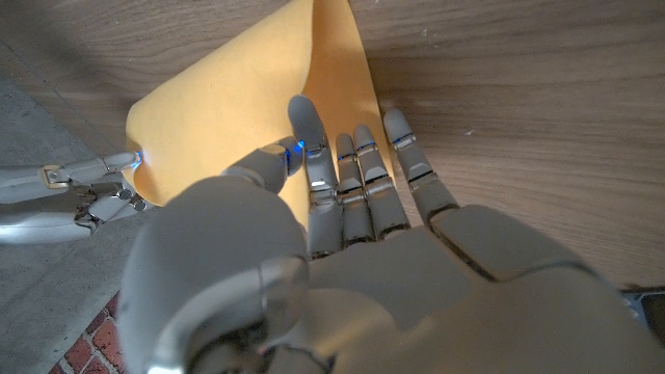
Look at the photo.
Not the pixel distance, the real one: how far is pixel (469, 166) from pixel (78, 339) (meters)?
It comes to 1.166 meters.
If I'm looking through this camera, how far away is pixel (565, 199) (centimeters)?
Its depth is about 17.4 centimeters.
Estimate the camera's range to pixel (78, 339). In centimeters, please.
Approximately 74.6 centimeters.
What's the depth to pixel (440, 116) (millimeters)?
Approximately 172 millimeters.
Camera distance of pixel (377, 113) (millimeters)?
It's 180 millimeters away.
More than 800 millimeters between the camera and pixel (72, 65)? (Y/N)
N.
